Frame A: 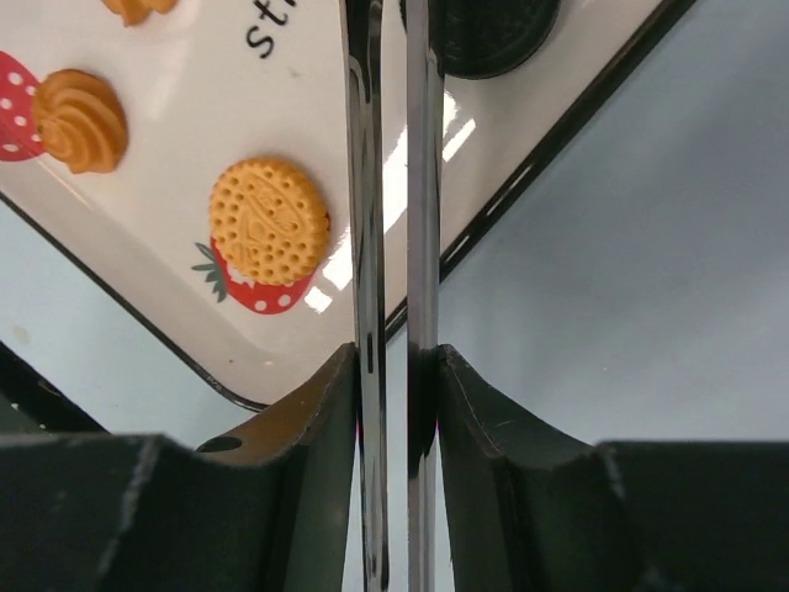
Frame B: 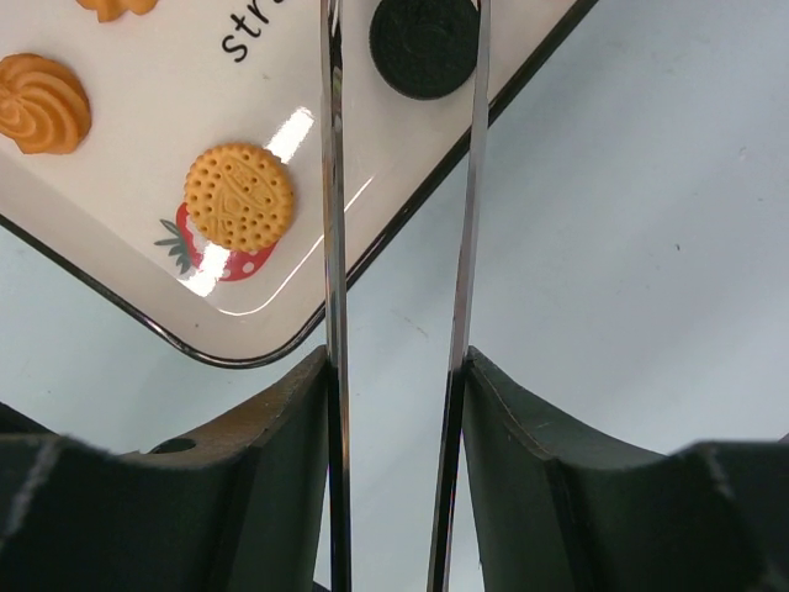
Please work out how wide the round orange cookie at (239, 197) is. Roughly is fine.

My estimate is 5 cm.

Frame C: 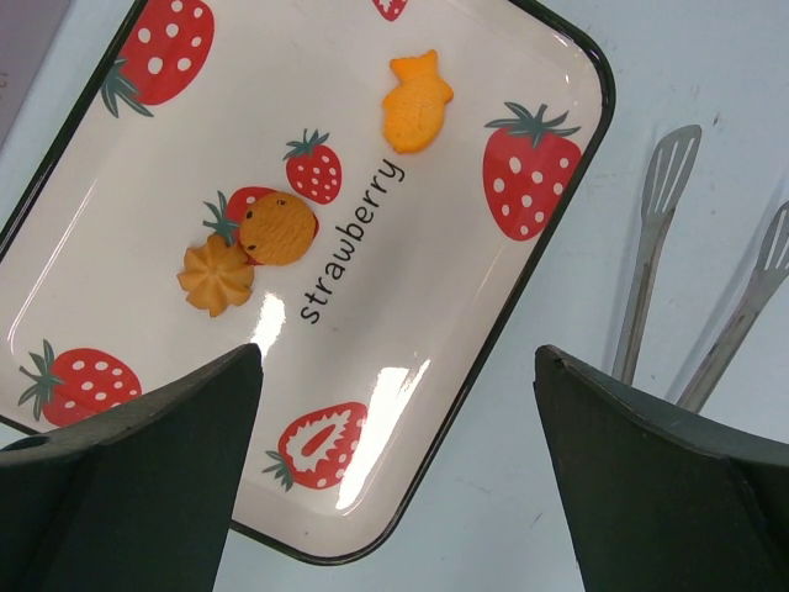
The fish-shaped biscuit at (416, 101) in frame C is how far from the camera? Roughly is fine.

It's 28 cm away.

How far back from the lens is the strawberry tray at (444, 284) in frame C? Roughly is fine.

I'd say 30 cm.

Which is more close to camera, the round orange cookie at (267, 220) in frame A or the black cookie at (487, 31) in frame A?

The black cookie, by the look of it.

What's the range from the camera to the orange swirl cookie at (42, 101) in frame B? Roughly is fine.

20 cm from the camera.

